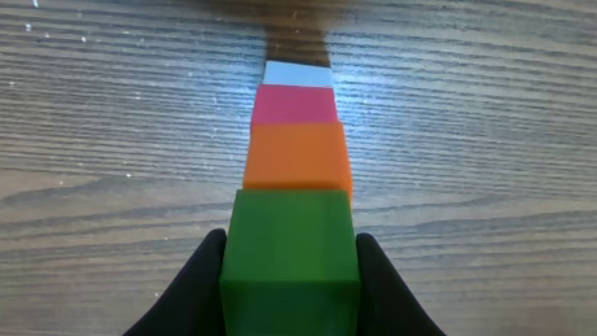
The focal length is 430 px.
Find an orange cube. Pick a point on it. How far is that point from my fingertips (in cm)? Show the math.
Where the fingertips would meet: pixel (297, 255), depth ≈ 9.9 cm
Orange cube: pixel (299, 158), depth ≈ 10.7 cm
Forward = object depth - fingertip depth = 10.7 - 9.9 = 0.8 cm
Right of the fingertips ≈ 0.1 cm
Down from the fingertips ≈ -2.2 cm
Distance = √(forward² + right² + down²) = √(0.8² + 0.1² + (-2.2)²) = 2.3 cm
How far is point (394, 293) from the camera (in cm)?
6.9
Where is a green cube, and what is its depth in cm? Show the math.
Pixel: (290, 282)
Edge pixels: (222, 271), (358, 271)
Size in the image = 358 - 222 = 136 px
Physical size ≈ 2.5 cm
Distance from the camera = focal length · physical size / size in the image = 430 · 2.5 / 136 = 7.9 cm
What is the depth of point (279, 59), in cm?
16.7
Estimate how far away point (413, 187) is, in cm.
19.8
